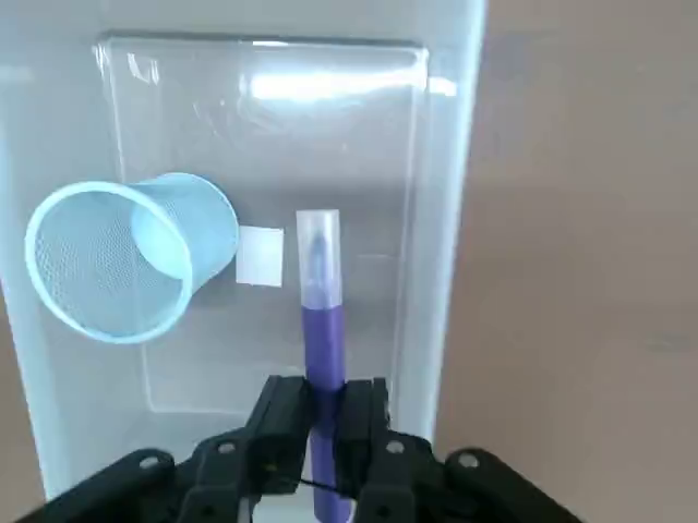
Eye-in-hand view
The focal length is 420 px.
Report the depth value at the small white label seen at x=259, y=256.
[1] 0.564 metres
[2] 0.990 metres
[3] 0.321 metres
[3] 0.321 metres

Any idea how far the spot at pixel x=647, y=417 is from the spot at pixel x=69, y=508?
[1] 0.420 metres
[2] 0.282 metres
[1] 0.420 metres

Kindly provide the distance between the spot at pixel x=657, y=239 and the small white label seen at x=259, y=256.
[1] 0.173 metres
[2] 0.101 metres
[3] 0.298 metres
[4] 0.512 metres
[3] 0.298 metres

depth of the spot at pixel x=51, y=159
[1] 0.248 metres
[2] 0.094 metres
[3] 0.152 metres
[4] 0.403 metres
[1] 0.248 metres

The spot at pixel x=557, y=458: more than 0.8 metres from the lens or not?
[1] No
[2] Yes
[1] No

Depth reading at the spot at pixel x=69, y=508?
[1] 0.083 metres
[2] 0.042 metres
[3] 0.162 metres
[1] 0.083 metres

How far is it from the spot at pixel x=51, y=159 over to the spot at pixel x=200, y=333?
[1] 0.063 metres
[2] 0.101 metres
[3] 0.161 metres
[3] 0.161 metres

